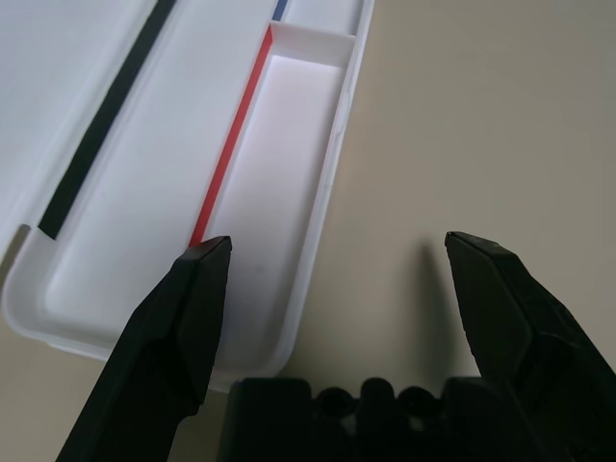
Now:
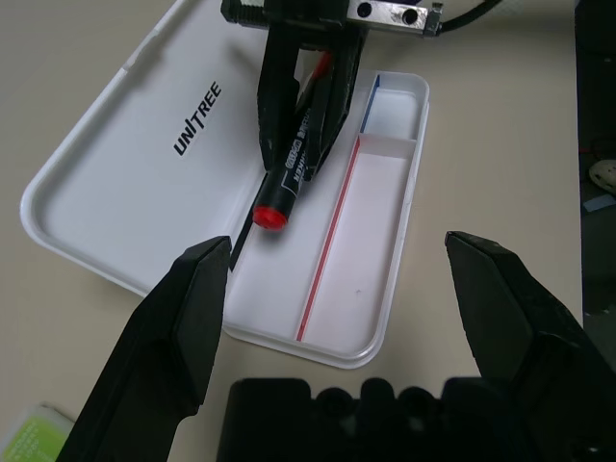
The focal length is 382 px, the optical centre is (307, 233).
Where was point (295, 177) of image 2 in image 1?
moved
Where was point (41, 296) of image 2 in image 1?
out of view
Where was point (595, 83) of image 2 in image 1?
out of view
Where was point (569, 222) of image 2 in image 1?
out of view
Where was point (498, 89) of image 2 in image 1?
out of view
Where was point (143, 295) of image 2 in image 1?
hidden
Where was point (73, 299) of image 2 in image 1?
out of view
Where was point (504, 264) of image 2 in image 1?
on the gripper
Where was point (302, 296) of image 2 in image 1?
hidden
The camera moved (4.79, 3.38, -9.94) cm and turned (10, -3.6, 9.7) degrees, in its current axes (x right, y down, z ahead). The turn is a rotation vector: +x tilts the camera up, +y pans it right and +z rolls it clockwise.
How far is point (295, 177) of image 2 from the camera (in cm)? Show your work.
In image 1: it moved, so can't triangulate
Estimated depth ~ 20.1 cm
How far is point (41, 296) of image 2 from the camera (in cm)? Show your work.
In image 1: out of view, so can't triangulate
Estimated depth ~ 20.9 cm
